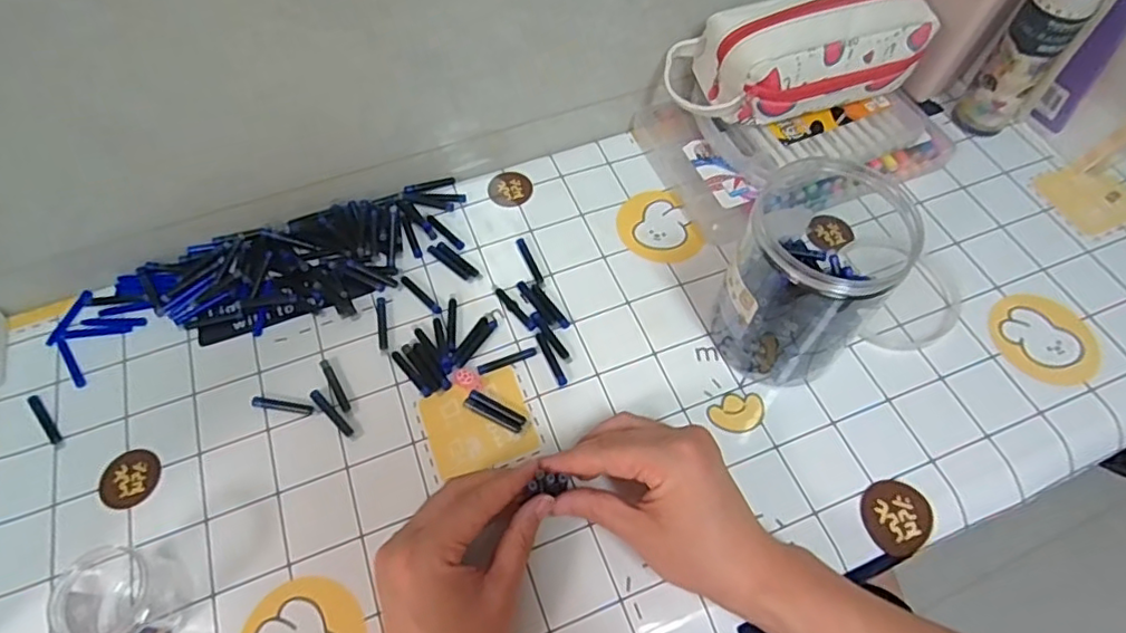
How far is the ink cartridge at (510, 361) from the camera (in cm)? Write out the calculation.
Endpoints: (477, 371), (537, 350)
Physical span ≈ 4.9 cm
Apparent span = √((537 − 477)² + (371 − 350)²) = 64 px
Focal length ≈ 650 px
Depth = focal length × physical span / apparent span = 650 × 4.9 / 64 = 49.8 cm
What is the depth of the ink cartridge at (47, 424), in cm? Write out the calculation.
Endpoints: (31, 395), (60, 445)
Physical span ≈ 4.2 cm
Apparent span = √((60 − 31)² + (445 − 395)²) = 58 px
Depth = focal length × physical span / apparent span = 650 × 4.2 / 58 = 47.1 cm
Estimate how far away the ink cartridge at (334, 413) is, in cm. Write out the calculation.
Endpoints: (312, 391), (352, 436)
Physical span ≈ 4.4 cm
Apparent span = √((352 − 312)² + (436 − 391)²) = 60 px
Depth = focal length × physical span / apparent span = 650 × 4.4 / 60 = 47.7 cm
